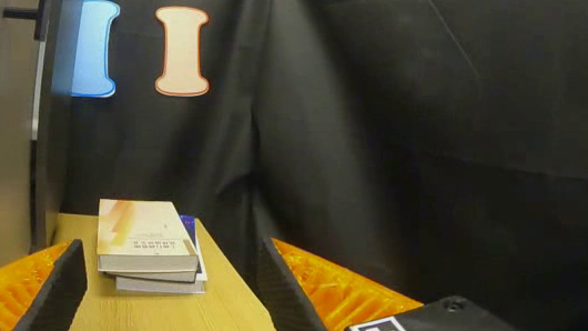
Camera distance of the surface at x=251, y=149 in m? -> 1.169
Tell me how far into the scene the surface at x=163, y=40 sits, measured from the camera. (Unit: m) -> 0.922
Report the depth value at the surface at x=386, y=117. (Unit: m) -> 0.838
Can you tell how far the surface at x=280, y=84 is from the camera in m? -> 1.086
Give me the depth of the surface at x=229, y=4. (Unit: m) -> 1.049
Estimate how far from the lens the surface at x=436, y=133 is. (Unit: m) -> 0.743
